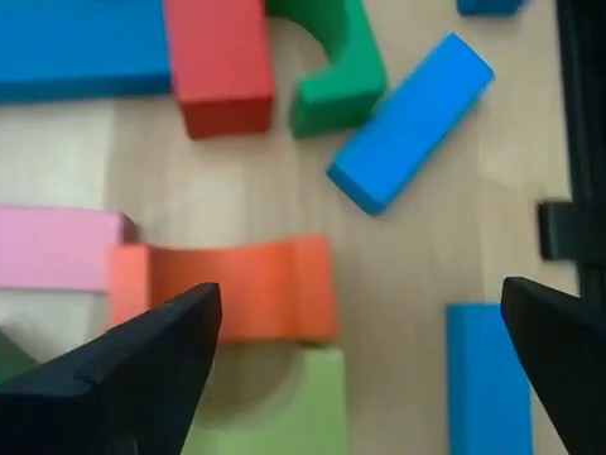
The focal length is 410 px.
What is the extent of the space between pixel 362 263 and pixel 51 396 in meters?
0.111

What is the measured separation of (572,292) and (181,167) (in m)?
0.159

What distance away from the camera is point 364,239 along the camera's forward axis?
0.494 ft

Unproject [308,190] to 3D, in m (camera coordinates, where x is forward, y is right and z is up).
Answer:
(0.150, 0.002, 0.014)

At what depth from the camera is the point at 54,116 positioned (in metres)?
0.141

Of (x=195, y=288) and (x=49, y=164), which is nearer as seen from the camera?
(x=195, y=288)

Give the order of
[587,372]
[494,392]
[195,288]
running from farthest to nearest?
[494,392] → [195,288] → [587,372]

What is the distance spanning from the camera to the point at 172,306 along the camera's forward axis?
0.288ft

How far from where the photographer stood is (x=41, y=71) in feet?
0.423

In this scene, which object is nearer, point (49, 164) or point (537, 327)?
point (537, 327)

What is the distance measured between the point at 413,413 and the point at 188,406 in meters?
0.088

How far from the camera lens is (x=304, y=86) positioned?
0.125 m

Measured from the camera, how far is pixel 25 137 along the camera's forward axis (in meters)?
0.138

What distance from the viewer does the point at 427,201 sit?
157 millimetres

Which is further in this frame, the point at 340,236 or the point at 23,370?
the point at 340,236

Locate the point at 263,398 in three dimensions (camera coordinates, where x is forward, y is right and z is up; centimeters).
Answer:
(13.2, -1.3, -5.5)

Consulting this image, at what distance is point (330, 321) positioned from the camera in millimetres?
115

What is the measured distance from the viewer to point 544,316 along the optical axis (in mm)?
85

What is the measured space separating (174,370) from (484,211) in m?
0.130

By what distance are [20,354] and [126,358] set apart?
0.270ft

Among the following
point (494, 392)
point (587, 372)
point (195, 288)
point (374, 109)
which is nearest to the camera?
point (587, 372)

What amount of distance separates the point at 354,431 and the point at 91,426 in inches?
4.04

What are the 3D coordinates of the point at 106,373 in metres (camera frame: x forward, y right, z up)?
(0.062, -0.029, -0.022)
